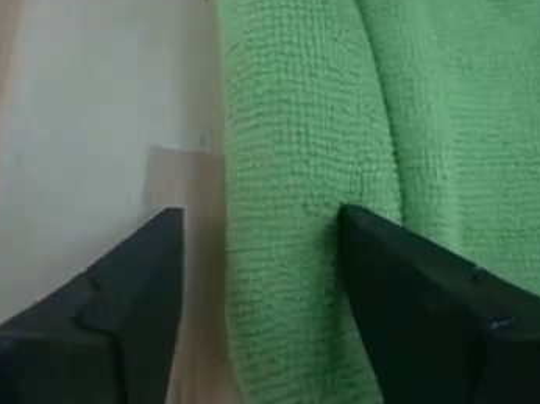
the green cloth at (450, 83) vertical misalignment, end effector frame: up by 2.2 cm
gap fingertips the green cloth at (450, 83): 6.5 cm
